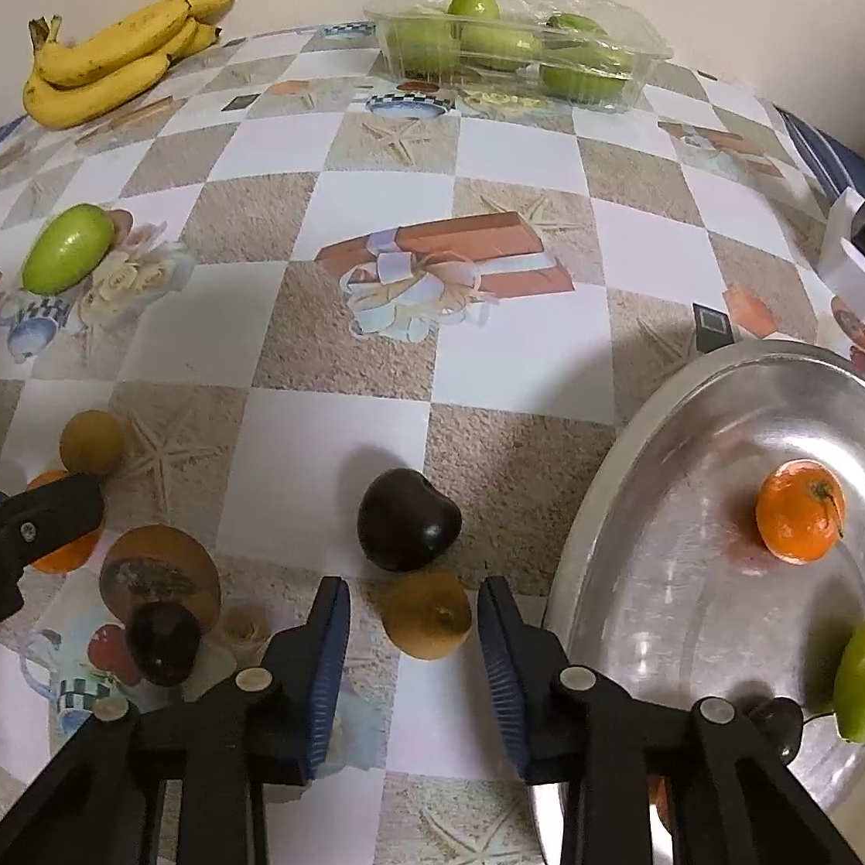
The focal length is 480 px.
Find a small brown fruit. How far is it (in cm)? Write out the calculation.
Location: (429, 615)
Edge pixels: (385, 631), (469, 601)
Size in the image = √((469 - 385)² + (631 - 601)²) = 89 px
Physical size ≈ 2.5 cm
Distance from the camera = focal length · physical size / size in the image = 480 · 2.5 / 89 = 13.5 cm
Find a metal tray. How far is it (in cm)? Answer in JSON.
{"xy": [644, 418], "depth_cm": 12.4}
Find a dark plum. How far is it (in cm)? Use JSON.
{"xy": [408, 518], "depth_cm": 12.9}
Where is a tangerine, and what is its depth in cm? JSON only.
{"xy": [800, 511], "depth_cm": 11.8}
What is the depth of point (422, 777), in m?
0.125
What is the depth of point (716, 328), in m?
0.168
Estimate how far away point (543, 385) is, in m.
0.163
